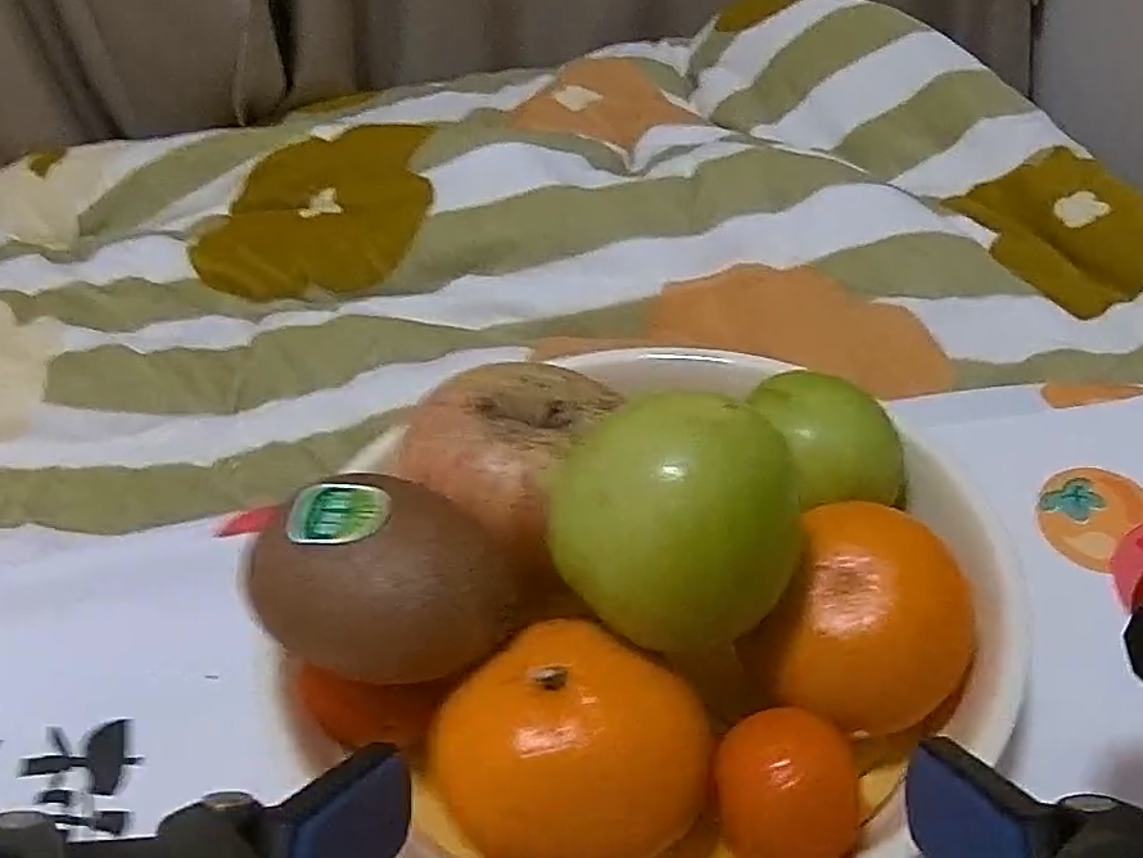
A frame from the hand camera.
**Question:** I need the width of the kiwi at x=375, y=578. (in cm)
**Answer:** around 5.4 cm

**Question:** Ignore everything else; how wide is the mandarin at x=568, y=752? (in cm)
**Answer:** around 5.7 cm

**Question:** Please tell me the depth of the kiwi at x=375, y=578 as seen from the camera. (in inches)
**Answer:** around 7.7 in

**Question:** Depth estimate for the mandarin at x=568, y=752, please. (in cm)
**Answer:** around 19.2 cm

